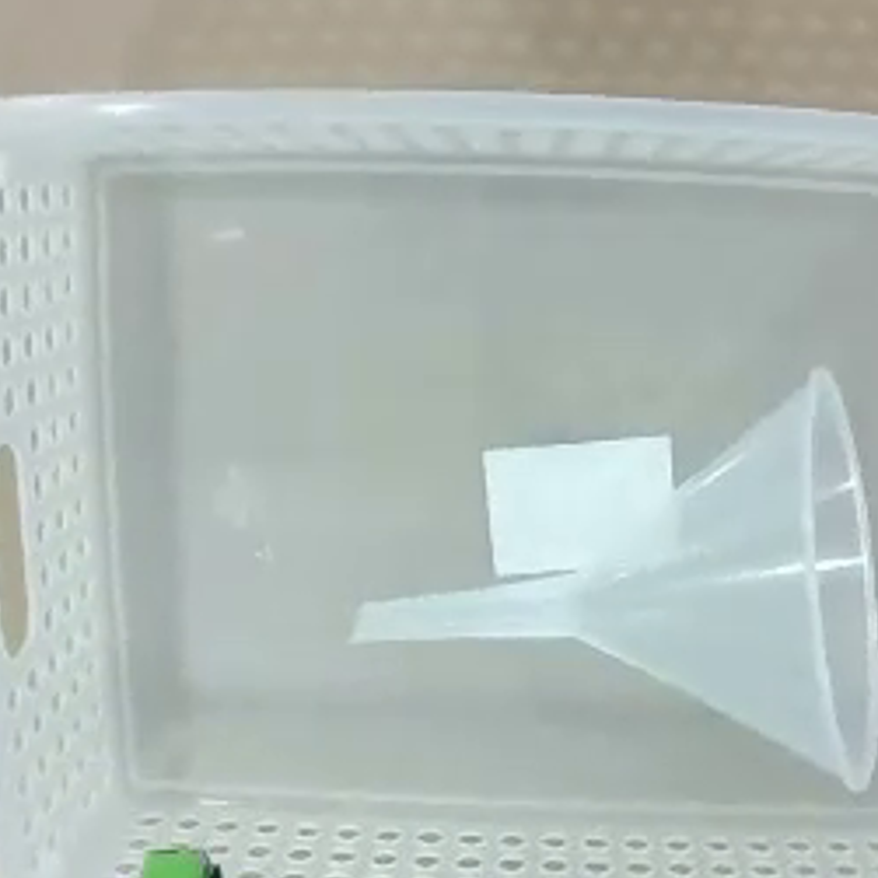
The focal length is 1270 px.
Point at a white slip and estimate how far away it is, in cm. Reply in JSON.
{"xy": [571, 505], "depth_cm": 34.3}
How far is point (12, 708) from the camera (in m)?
0.294
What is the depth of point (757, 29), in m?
0.307
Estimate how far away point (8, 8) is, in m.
0.303
